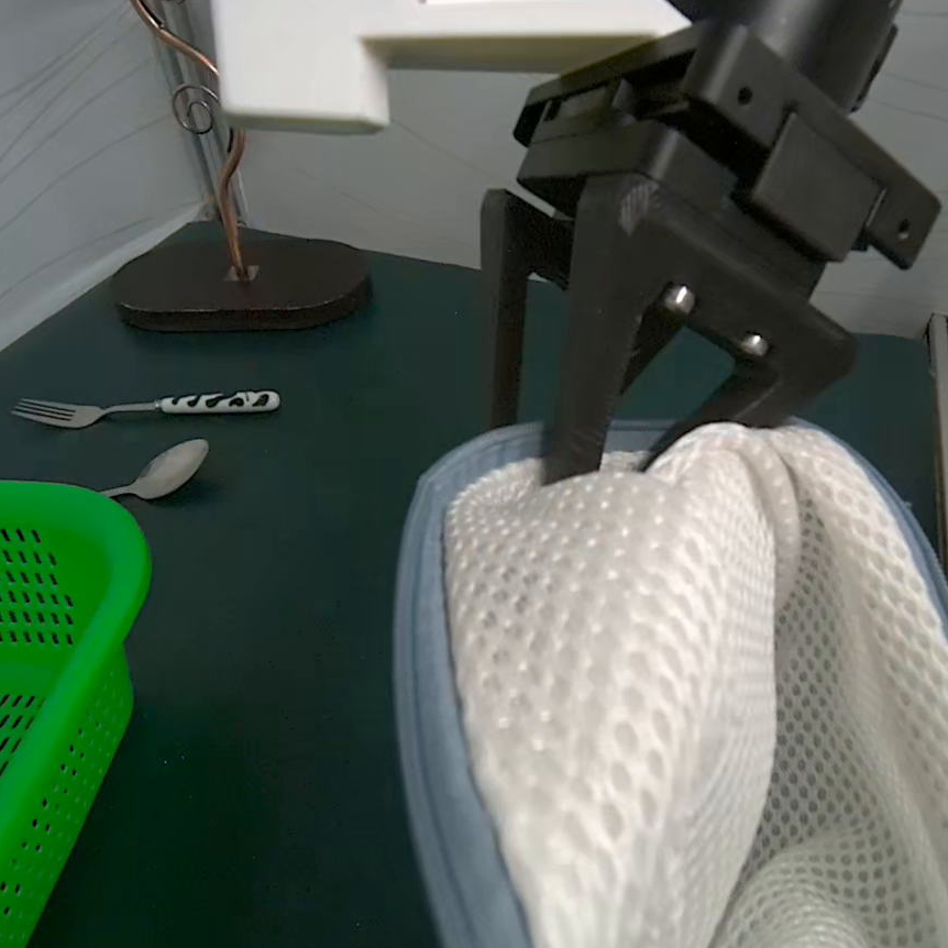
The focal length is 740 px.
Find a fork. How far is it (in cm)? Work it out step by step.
Pixel: (220, 403)
Opposite edges: (14, 415), (278, 405)
Apparent span = sqrt((278 - 14)^2 + (415 - 405)^2) = 264 px
Real span ≈ 18.7 cm
Depth = focal length * real span / apparent span = 740 * 18.7 / 264 = 52.4 cm
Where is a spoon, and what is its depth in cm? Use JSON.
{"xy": [176, 462], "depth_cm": 47.9}
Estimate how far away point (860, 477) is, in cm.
15.8
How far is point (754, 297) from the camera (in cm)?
15.6
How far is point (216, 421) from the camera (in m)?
0.533
